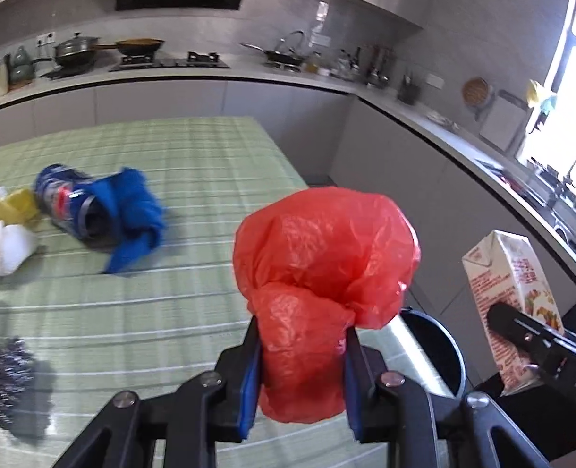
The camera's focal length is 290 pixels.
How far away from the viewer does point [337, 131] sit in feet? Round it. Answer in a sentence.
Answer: It's 6 ft away.
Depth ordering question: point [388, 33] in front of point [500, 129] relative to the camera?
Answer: No.
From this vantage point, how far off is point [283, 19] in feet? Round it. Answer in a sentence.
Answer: Its depth is about 6 ft.
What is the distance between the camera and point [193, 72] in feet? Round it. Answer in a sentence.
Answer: I'd say 4 ft.
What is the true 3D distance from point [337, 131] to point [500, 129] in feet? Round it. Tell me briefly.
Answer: Close to 4 ft.
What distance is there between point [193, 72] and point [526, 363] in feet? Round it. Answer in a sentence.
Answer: I'd say 6 ft.
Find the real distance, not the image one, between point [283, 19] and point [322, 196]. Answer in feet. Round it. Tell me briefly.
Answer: Roughly 7 ft.
